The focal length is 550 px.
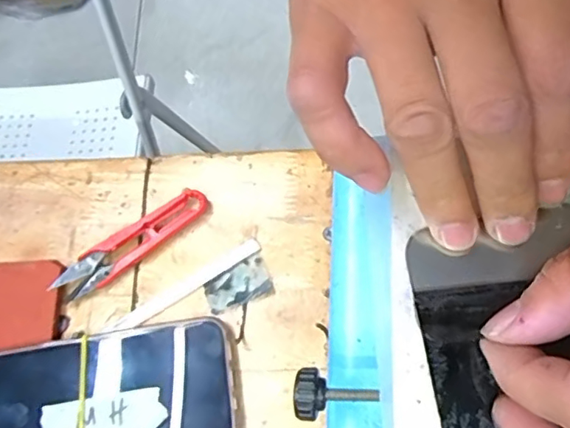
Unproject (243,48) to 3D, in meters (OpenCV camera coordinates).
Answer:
(-0.087, -0.362, 1.232)

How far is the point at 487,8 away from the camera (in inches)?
5.85

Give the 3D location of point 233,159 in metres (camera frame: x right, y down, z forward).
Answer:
(-0.033, -0.036, 0.368)

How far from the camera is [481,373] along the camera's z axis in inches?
7.03

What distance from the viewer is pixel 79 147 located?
72.8 centimetres

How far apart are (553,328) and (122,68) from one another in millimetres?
560

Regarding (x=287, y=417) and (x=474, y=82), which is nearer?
(x=474, y=82)

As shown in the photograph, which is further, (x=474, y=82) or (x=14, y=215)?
(x=14, y=215)

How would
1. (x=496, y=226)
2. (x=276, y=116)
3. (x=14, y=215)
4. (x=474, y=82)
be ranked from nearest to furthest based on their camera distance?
(x=474, y=82), (x=496, y=226), (x=14, y=215), (x=276, y=116)

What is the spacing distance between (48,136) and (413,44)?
677 millimetres

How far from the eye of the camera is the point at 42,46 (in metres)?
1.26

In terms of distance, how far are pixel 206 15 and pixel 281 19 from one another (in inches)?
6.83

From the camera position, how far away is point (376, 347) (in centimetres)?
23.4

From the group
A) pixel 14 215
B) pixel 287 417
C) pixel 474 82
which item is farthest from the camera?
pixel 14 215

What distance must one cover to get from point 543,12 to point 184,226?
0.26 m

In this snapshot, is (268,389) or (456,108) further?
(268,389)

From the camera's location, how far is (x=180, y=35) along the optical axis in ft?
4.14

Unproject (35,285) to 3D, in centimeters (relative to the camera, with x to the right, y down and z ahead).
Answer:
(-14.8, 4.3, 34.9)

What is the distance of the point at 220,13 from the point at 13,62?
44.9 centimetres

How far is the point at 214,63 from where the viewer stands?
1229 millimetres

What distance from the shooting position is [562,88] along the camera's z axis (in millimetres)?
155

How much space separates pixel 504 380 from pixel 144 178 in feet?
0.91

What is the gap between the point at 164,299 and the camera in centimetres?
34.5
